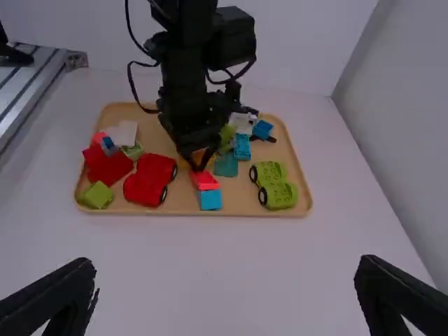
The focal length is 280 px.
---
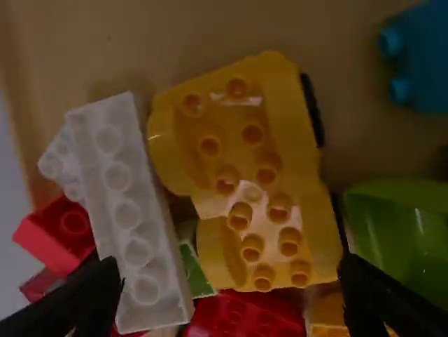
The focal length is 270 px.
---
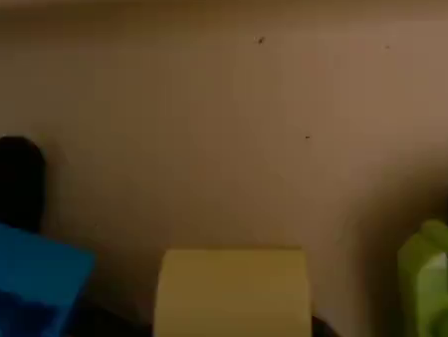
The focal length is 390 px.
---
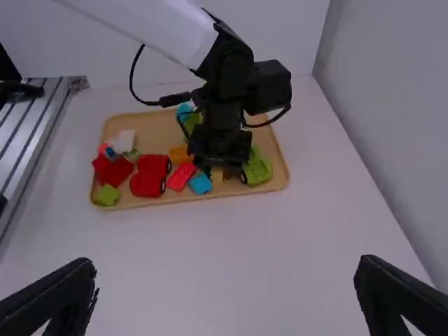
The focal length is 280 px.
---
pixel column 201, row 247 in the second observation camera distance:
0.111 meters
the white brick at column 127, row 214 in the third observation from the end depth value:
0.116 meters
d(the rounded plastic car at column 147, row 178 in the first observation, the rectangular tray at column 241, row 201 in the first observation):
0.155 meters
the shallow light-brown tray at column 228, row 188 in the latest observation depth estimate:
0.523 meters
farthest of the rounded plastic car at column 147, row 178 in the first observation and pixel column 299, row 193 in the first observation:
pixel column 299, row 193 in the first observation
